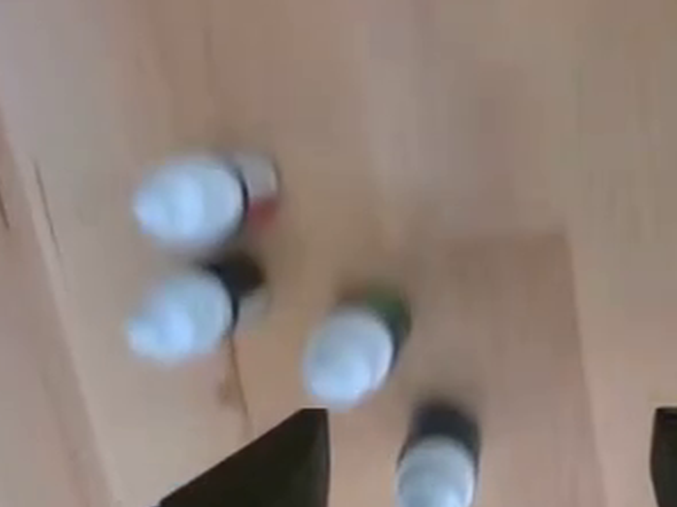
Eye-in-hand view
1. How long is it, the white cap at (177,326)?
2.4 cm
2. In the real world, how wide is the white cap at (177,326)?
1.6 cm
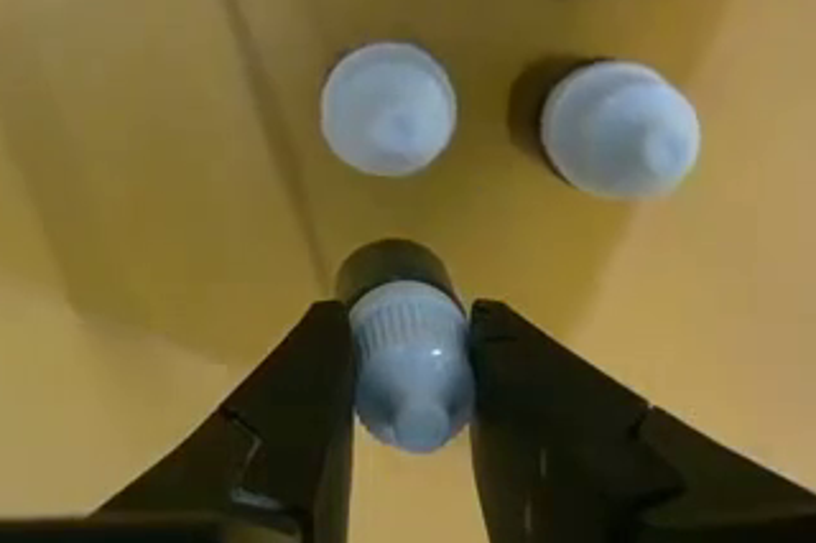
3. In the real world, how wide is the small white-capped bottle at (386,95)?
1.7 cm
